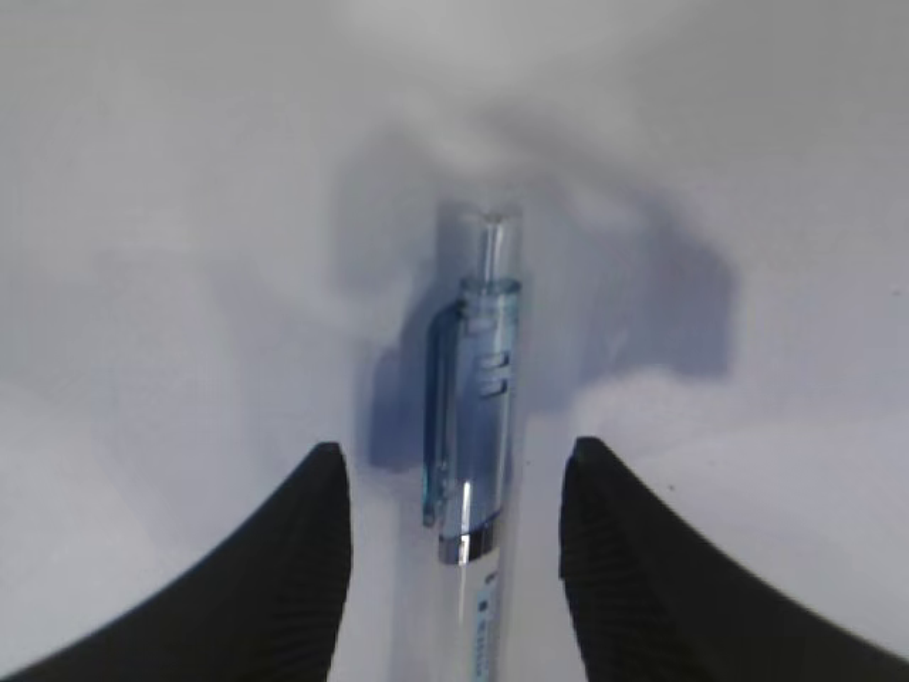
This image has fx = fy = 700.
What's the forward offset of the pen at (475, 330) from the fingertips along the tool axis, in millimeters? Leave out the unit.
7
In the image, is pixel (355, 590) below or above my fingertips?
below
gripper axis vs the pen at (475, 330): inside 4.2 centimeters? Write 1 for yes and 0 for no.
1
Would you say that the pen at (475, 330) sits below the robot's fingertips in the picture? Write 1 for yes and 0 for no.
0
